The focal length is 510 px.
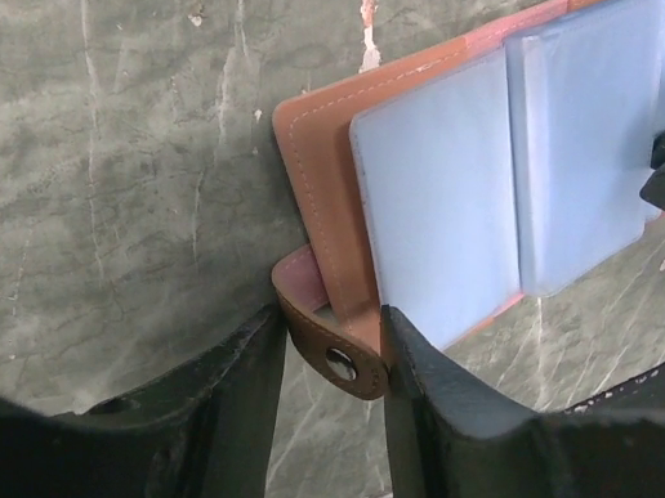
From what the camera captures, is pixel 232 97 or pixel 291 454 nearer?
pixel 232 97

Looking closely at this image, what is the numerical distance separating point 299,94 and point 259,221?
0.116 ft

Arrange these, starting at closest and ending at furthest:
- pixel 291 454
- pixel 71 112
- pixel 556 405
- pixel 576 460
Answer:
1. pixel 576 460
2. pixel 71 112
3. pixel 291 454
4. pixel 556 405

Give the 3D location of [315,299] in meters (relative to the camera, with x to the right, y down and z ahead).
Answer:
(-0.005, 0.015, 0.153)

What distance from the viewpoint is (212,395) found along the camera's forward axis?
81 mm

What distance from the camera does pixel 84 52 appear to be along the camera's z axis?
10.7 centimetres

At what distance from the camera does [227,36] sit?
0.118 metres

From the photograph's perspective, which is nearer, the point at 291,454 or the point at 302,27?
the point at 302,27

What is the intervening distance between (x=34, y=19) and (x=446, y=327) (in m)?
0.140

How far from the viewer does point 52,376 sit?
0.427 feet

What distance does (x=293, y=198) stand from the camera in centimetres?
14.1

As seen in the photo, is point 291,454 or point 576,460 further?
point 291,454

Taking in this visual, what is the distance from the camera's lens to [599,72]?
15.8 cm

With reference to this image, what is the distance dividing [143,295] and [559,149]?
0.443ft

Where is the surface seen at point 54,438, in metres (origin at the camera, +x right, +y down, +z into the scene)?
(-0.020, 0.014, 0.037)

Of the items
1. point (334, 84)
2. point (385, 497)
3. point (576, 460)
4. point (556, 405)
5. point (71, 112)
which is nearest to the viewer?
point (576, 460)

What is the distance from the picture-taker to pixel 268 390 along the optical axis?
11.2 centimetres

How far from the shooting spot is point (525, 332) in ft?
0.696

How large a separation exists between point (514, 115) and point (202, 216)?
97 mm

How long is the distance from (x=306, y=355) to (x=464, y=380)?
0.059m

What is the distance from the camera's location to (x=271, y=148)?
5.22 inches

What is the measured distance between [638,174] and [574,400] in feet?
0.418

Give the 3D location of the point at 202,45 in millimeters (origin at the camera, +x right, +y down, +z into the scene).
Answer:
(-29, -46, 116)
